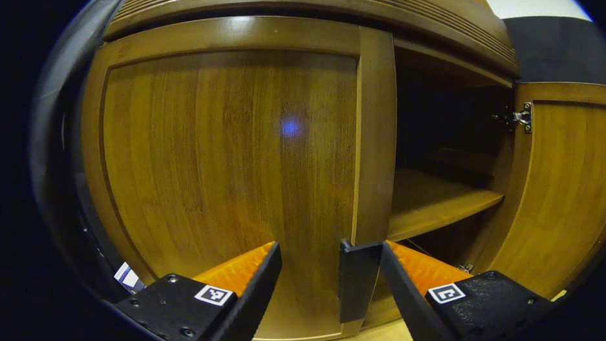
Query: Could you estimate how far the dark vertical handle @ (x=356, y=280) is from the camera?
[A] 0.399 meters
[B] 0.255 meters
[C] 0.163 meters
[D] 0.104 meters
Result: C
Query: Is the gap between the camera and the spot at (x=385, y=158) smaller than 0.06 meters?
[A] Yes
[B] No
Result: B
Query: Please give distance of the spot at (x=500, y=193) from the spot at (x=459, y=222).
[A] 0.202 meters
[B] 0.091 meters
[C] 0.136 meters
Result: C
